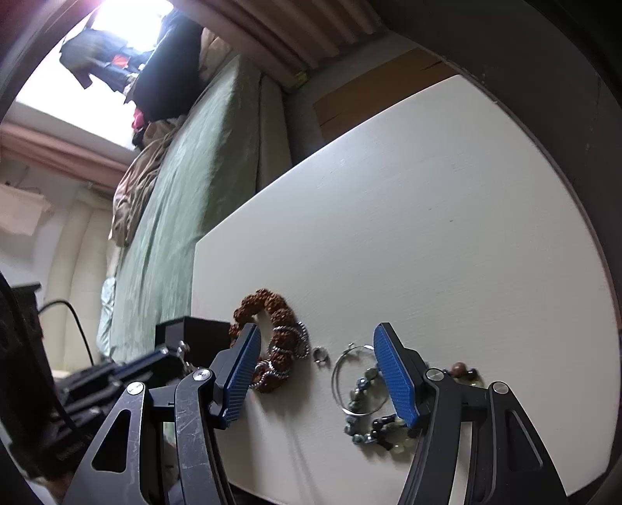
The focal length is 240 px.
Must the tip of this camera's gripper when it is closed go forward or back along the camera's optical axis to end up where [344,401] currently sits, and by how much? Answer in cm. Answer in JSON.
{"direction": "forward", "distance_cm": 2.5}

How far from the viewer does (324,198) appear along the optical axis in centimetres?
21.5

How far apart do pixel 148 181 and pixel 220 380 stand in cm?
135.8

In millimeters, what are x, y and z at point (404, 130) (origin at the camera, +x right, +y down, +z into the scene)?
(80, -121, 176)

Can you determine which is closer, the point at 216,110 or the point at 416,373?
the point at 416,373

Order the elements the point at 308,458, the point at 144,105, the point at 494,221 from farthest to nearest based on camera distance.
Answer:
the point at 144,105 > the point at 308,458 > the point at 494,221

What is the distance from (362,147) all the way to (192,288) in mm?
310

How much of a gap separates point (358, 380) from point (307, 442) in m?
0.08

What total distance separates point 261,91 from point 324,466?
1.26 metres

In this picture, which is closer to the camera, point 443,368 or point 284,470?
point 443,368

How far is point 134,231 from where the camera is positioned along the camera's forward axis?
103.9cm

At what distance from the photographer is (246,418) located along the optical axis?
0.21 m

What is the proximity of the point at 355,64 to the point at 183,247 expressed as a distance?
1306mm

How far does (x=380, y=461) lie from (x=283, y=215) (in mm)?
239

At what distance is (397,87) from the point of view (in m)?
0.74

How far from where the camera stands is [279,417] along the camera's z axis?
0.18 metres

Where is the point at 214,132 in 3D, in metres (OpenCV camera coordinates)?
(-0.283, -0.384, 0.561)

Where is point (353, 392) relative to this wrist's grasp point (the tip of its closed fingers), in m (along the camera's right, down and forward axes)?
(0.027, 0.051, 0.021)

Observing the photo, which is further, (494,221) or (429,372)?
(494,221)

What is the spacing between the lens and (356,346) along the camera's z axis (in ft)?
0.53

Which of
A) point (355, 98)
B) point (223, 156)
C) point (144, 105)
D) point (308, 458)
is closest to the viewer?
point (308, 458)

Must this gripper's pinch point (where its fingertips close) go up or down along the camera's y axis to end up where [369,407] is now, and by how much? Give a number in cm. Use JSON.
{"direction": "down", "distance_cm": 6.0}

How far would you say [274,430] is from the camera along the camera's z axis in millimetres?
183

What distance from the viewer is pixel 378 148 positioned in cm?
18.9

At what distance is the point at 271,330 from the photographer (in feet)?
0.70

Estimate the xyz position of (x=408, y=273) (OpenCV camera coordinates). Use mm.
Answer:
(63, 4, 151)

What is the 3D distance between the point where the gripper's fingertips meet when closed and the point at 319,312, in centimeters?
5.9
